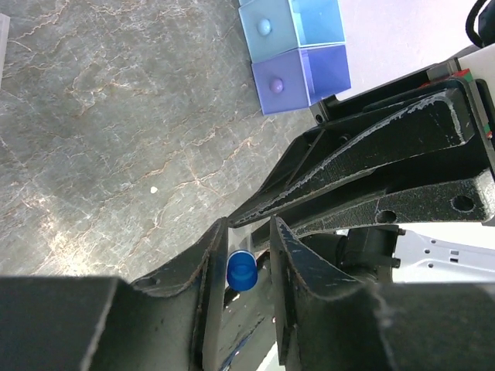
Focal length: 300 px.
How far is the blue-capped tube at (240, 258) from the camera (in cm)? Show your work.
Physical span ≈ 1.1 cm
Endpoints: (228, 258), (254, 258)
Apparent span = 254 - 228 = 26 px
Depth = focal length × physical span / apparent span = 300 × 1.1 / 26 = 12.7 cm
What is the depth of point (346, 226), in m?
0.157
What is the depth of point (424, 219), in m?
0.140
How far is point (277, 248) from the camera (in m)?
0.111
